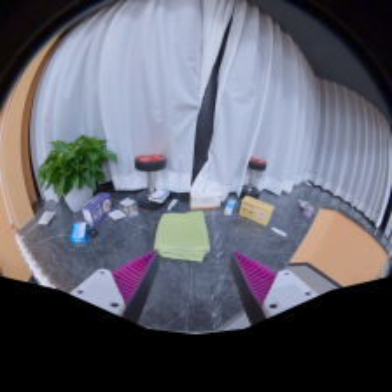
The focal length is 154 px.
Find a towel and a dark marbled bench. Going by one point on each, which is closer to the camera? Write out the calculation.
Towel: at (182, 237), depth ≈ 55.8 cm
Dark marbled bench: at (193, 298), depth ≈ 37.9 cm
Comparison: 37.9 < 55.8
Answer: dark marbled bench
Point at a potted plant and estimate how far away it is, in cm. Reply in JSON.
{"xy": [76, 167], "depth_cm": 48.8}
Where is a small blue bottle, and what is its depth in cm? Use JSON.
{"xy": [230, 205], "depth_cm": 82.4}
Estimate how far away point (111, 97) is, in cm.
50.4
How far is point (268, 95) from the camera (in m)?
0.734
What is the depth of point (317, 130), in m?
1.258
